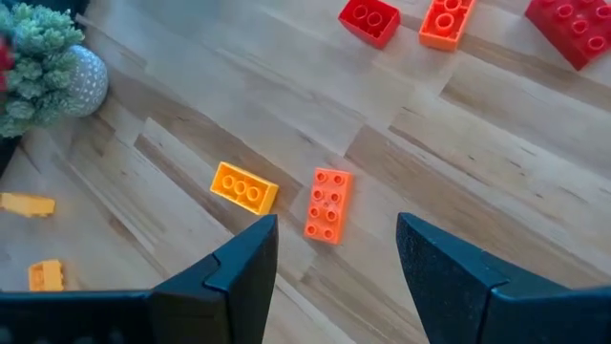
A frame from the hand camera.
<question>What lateral and vertical jog brings the TCP onto the line toward the red block at 571,22 in millimetres? Answer in a sentence.</question>
<answer>The alignment correction needed for the red block at 571,22 in the gripper's own frame is 181 mm right and 80 mm up.</answer>
<question>Tell me whether the jaws would still fall short of the red block at 571,22 once pushed 200 mm along their axis.</question>
<answer>nope</answer>
<question>So if I just push forward from here, do I pass within 40 mm of the orange block at 327,209?</question>
<answer>nope</answer>
